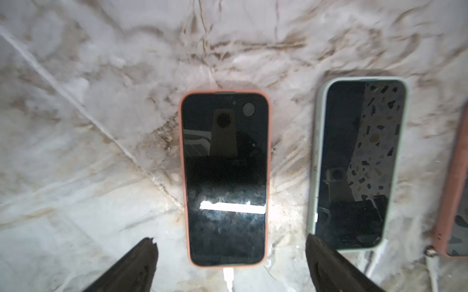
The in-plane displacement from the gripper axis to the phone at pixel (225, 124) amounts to 0.5 centimetres to the left and 4.8 centimetres up.
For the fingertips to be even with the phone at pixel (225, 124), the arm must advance 6.3 centimetres.
